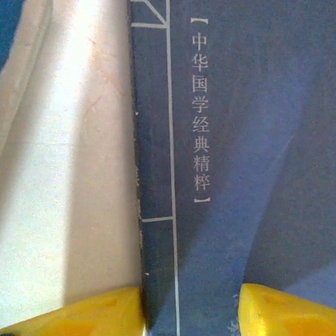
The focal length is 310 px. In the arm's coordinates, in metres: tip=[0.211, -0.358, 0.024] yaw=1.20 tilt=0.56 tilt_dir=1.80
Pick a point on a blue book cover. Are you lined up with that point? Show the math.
Blue book cover: pixel (285, 170)
Going straight down, the gripper lands at: (188, 300)
Offset right in the picture ~ 0.028 m
Offset up in the picture ~ 0.039 m
Picture right, in the arm's axes = (cos(yaw), sin(yaw)) = (cos(1.20), sin(1.20)) = (0.362, 0.932)
Picture up, in the arm's axes = (-sin(yaw), cos(yaw)) = (-0.932, 0.362)
Move = offset right * picture right + offset up * picture up = 0.028 * (0.362, 0.932) + 0.039 * (-0.932, 0.362) = (-0.026, 0.040) m
New position = tip + move = (0.211, -0.358) + (-0.026, 0.040) = (0.185, -0.318) m
Distance to move = sqrt((-0.026)**2 + 0.040**2) = 0.048 m
Lined up (within 0.02 m)? 0.048 >= 0.02, so no
